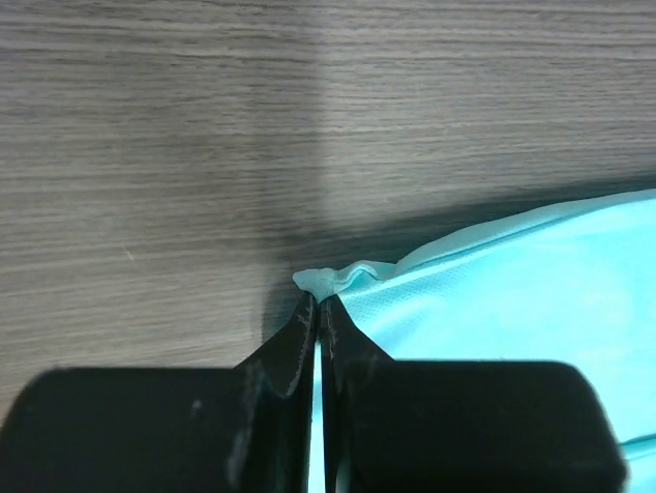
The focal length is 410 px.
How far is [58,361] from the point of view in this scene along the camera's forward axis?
0.159 m

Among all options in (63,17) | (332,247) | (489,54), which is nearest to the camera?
(63,17)

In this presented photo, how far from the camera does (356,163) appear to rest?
0.146 meters

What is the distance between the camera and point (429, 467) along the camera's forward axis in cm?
2.9

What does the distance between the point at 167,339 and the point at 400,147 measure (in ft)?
0.391

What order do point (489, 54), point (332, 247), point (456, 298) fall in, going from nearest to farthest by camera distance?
1. point (489, 54)
2. point (332, 247)
3. point (456, 298)

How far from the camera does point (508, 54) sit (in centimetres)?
13.8

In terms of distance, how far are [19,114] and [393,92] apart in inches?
4.43

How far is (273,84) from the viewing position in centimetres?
12.6

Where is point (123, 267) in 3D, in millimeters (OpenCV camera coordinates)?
(-73, 8, 145)

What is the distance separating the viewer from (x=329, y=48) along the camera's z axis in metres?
0.124

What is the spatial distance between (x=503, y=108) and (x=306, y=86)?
7.3cm

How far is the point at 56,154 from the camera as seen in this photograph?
0.122m

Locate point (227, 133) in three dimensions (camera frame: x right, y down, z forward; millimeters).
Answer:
(-32, -36, 130)

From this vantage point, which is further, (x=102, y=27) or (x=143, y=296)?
(x=143, y=296)

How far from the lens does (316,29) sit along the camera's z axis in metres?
0.121

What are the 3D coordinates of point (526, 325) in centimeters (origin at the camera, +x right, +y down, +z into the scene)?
(10.4, 4.1, 21.0)

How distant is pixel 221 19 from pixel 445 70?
73 mm

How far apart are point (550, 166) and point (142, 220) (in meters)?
0.159

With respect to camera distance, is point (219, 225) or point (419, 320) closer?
point (219, 225)

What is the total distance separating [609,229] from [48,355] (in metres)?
0.249

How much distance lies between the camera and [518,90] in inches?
5.73

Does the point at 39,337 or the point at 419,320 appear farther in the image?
the point at 419,320
